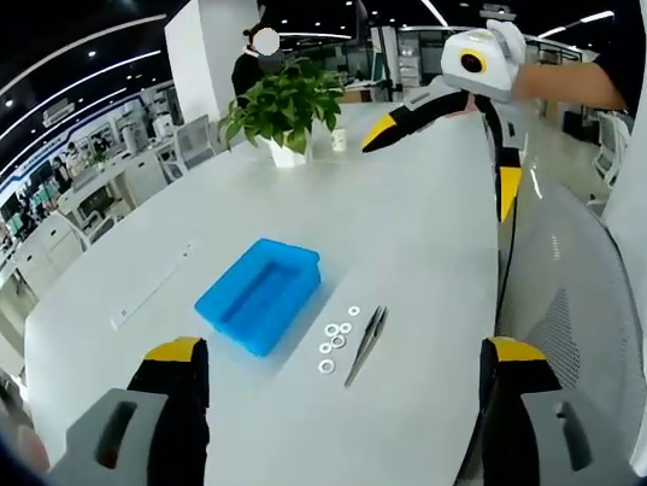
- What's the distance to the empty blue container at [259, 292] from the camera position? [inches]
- 15.5 in
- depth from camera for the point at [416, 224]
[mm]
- 459 mm
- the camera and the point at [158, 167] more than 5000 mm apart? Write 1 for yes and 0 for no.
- 0
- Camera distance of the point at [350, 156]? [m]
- 0.798 m
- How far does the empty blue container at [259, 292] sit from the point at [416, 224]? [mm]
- 307 mm
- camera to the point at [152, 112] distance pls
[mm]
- 4133 mm
